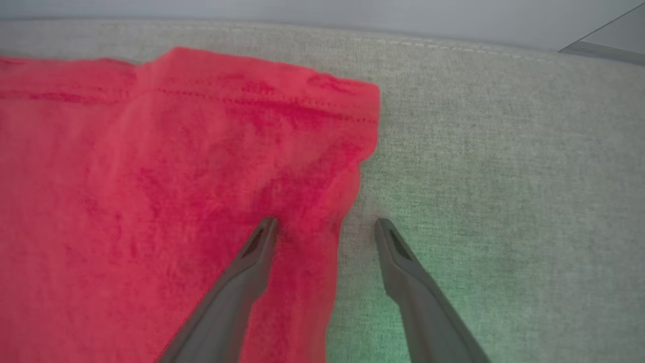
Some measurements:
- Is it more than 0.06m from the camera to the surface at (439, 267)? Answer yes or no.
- Yes
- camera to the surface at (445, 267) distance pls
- 0.119m
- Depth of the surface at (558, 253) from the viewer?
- 0.122m
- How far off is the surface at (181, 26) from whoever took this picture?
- 0.136m
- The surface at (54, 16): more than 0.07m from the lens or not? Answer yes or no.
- Yes
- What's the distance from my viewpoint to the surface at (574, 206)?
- 0.125m
